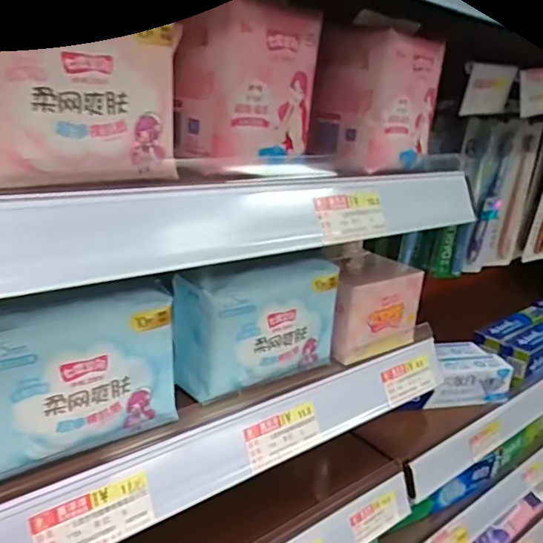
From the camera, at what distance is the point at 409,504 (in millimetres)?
548

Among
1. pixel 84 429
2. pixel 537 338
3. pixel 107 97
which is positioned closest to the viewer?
pixel 107 97

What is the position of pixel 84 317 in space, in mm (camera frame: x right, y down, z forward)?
(-97, 24, 279)

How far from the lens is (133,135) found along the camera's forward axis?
0.889 ft

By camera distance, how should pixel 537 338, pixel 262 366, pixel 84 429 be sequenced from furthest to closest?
pixel 537 338 > pixel 262 366 > pixel 84 429

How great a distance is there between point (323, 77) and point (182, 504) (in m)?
0.317

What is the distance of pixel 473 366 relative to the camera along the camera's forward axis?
671mm

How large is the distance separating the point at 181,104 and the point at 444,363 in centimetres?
49.3

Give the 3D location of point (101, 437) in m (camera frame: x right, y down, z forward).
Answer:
(-0.094, 0.092, 0.300)

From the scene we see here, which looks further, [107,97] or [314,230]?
[314,230]

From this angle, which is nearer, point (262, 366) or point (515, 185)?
point (262, 366)

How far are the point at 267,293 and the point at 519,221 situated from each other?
0.634 meters

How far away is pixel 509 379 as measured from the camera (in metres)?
0.691

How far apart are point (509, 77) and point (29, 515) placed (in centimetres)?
50.4

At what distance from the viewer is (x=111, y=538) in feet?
0.961

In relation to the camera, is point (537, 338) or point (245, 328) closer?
point (245, 328)

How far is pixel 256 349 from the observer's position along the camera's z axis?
36.3 centimetres

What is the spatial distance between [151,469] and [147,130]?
0.190m

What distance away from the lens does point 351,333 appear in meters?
0.429

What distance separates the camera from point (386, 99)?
1.270ft

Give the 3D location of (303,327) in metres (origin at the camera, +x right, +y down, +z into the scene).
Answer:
(0.023, 0.040, 0.385)

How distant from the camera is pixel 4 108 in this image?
0.761ft

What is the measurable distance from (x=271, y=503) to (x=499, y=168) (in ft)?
1.826
